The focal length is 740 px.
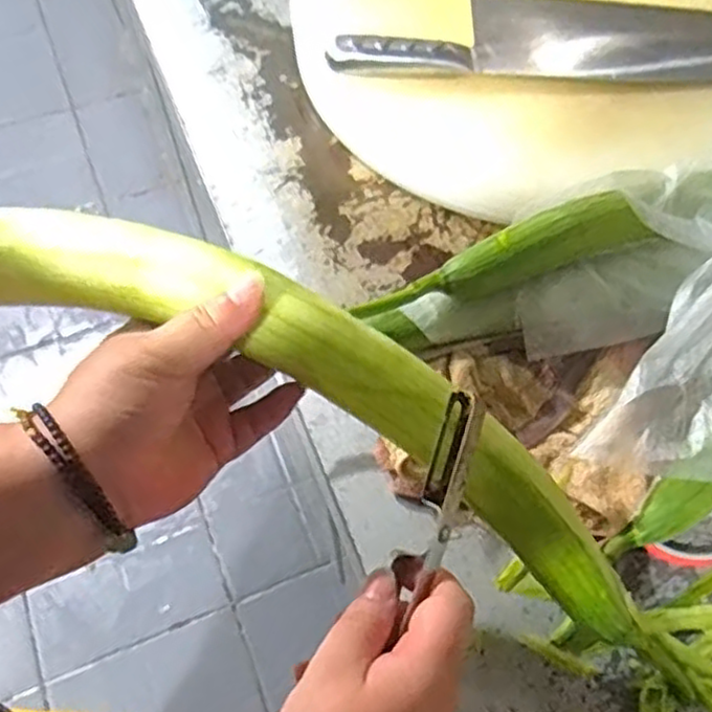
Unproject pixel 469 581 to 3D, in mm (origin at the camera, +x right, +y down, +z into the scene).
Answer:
(67, 134, 431)

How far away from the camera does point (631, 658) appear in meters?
0.404

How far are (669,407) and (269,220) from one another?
0.318 meters

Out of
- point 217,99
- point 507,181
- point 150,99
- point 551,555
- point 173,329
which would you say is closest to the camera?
point 173,329

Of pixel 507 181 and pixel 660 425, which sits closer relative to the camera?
pixel 660 425

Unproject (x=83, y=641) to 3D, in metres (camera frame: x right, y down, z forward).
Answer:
(-0.431, 0.453, 1.199)

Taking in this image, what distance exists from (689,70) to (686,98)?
0.080 ft

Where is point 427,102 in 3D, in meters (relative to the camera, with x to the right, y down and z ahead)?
(0.055, -0.191, 0.565)

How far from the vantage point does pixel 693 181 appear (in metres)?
0.474

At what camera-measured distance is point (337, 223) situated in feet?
1.857

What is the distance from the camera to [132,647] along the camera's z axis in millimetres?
1189

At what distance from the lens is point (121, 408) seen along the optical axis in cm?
29.6

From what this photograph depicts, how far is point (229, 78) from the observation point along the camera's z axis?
0.643 metres

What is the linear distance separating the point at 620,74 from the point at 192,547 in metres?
0.985

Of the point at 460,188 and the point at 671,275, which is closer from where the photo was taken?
the point at 671,275

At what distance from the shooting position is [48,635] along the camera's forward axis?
3.943 feet

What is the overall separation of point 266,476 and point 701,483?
1003 mm

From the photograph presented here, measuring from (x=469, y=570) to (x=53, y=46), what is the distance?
1860mm

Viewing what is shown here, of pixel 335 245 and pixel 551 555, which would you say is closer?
pixel 551 555

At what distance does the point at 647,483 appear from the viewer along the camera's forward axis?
0.421m

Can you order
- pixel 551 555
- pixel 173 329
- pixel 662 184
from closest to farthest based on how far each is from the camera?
pixel 173 329, pixel 551 555, pixel 662 184

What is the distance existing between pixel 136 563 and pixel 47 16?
1440 mm

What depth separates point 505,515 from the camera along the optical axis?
0.341 metres
